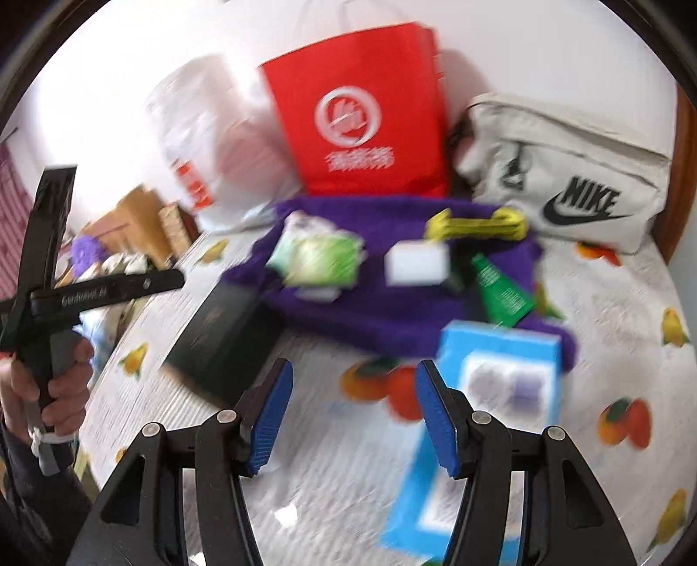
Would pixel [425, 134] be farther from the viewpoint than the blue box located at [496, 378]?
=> Yes.
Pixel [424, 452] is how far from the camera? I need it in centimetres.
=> 13
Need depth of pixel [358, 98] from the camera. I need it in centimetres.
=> 27
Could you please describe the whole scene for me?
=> A gripper with two black jaws tipped with blue pads is over a table with a fruit-patterned cover, where several small items rest on a folded cloth. Bags stand along the back of the table, and a dark box and a blue and white item lie nearer the gripper. On the left, a person's hand is holding a black device.
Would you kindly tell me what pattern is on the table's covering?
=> It has colourful fruit printed on a pale background.
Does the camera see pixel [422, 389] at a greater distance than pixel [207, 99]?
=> No.
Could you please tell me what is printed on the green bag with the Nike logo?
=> The bag with the Nike logo is actually whitish, not green, and it has the word NIKE, a swoosh and a dark figure printed on it.
